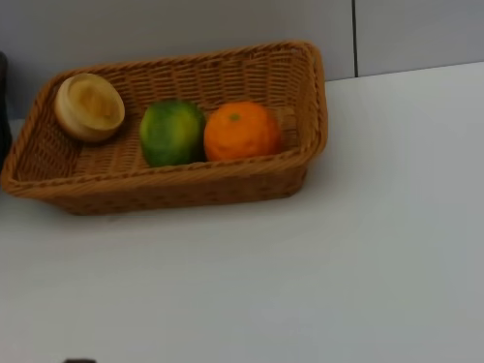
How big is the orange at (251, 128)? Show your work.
Physical size ≈ 6.9 cm
Opposite edges: (204, 134), (278, 125)
Apparent size = √((278 - 204)² + (134 - 125)²) = 75 px
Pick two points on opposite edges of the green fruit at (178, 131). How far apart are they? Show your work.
Physical size ≈ 6.0 cm
Opposite edges: (139, 136), (203, 129)
Apparent size = √((203 - 139)² + (136 - 129)²) = 64 px
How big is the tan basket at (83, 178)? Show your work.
Physical size ≈ 30.2 cm
Opposite edges: (9, 153), (326, 114)
Apparent size = √((326 - 9)² + (153 - 114)²) = 319 px
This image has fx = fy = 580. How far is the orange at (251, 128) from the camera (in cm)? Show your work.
Distance = focal length × physical size / apparent size = 580 × 6.9 / 75 = 53.4 cm
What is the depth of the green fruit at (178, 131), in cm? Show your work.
Distance = focal length × physical size / apparent size = 580 × 6.0 / 64 = 54.4 cm
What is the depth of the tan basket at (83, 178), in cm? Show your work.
Distance = focal length × physical size / apparent size = 580 × 30.2 / 319 = 54.9 cm
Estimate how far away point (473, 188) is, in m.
0.53
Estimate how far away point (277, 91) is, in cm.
64.4
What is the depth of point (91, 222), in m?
0.57
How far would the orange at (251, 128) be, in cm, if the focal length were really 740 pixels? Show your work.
Distance = focal length × physical size / apparent size = 740 × 6.9 / 75 = 68.1 cm
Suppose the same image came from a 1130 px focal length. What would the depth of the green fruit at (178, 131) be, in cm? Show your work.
Distance = focal length × physical size / apparent size = 1130 × 6.0 / 64 = 105.9 cm
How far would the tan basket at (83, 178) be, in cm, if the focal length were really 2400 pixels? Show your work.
Distance = focal length × physical size / apparent size = 2400 × 30.2 / 319 = 227.2 cm
